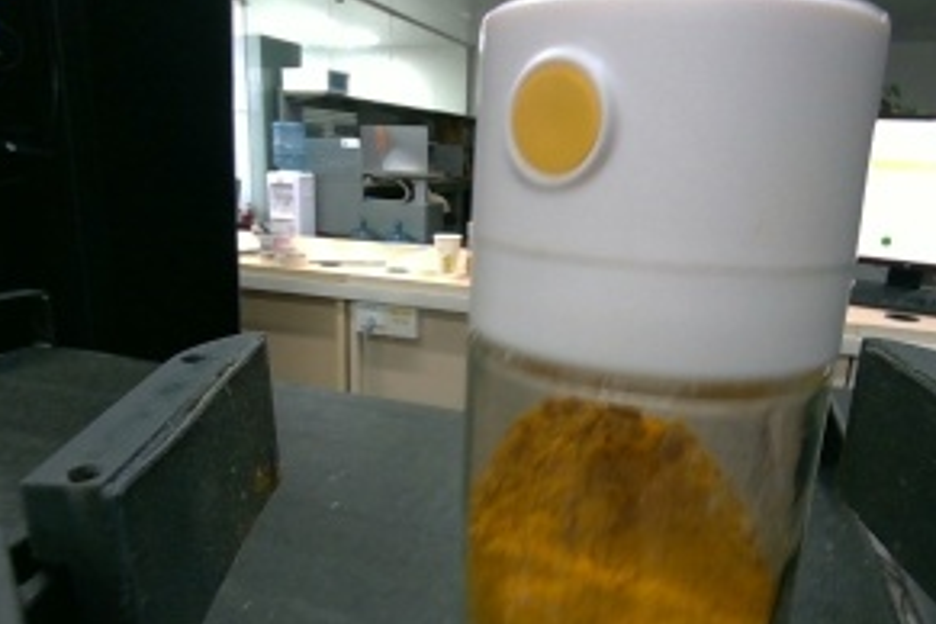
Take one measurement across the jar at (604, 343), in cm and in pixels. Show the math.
Physical size ≈ 4.7 cm
Edges: (470, 338), (833, 352)
Apparent size = sqrt((833 - 470)^2 + (352 - 338)^2) = 363 px
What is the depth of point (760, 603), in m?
0.095
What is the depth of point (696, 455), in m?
0.085
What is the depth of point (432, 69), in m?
6.345
